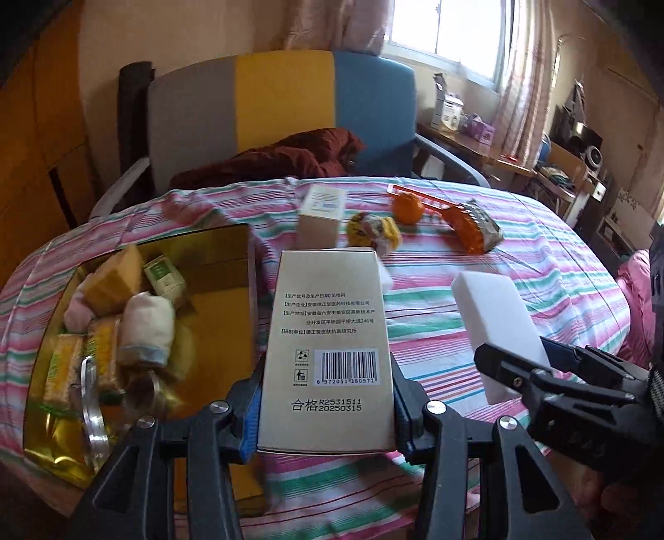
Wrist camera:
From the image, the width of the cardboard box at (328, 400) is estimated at 1.9 inches.
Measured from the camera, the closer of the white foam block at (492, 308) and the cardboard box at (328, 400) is the cardboard box.
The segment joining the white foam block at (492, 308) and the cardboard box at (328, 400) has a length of 5.6 inches.
